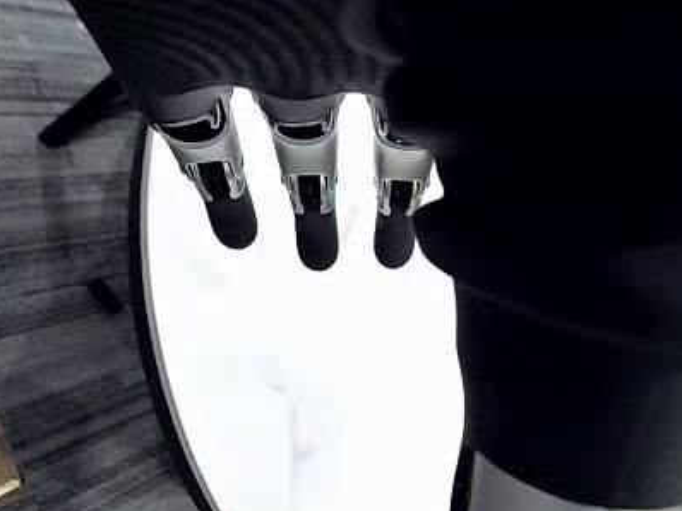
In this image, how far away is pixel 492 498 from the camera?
0.057 meters

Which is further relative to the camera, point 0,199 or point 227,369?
point 0,199

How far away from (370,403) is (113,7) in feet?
1.304

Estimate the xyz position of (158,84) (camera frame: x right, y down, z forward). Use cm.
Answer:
(-3.2, -2.9, 10.3)

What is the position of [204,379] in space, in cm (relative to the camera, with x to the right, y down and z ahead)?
(-8.4, 7.8, 33.0)

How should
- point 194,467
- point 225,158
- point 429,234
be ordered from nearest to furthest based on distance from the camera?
point 429,234 < point 225,158 < point 194,467

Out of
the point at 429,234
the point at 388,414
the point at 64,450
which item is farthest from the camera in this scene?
the point at 64,450

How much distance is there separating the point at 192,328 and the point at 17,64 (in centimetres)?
52.4

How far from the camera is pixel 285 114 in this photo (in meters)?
0.139

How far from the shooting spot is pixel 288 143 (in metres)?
0.161

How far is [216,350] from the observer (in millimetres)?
339

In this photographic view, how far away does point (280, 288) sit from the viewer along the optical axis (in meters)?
0.384

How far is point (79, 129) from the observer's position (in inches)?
28.63

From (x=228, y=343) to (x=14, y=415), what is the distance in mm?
414

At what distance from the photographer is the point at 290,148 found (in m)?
0.164

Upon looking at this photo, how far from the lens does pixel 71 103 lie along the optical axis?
2.384 feet

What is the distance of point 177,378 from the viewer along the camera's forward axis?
31.9cm

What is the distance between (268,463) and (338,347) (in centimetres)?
10.9

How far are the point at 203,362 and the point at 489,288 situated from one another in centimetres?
30.3

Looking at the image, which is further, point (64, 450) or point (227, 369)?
point (64, 450)

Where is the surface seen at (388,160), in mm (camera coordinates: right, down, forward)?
(14, -27, 153)

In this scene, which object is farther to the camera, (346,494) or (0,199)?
(0,199)
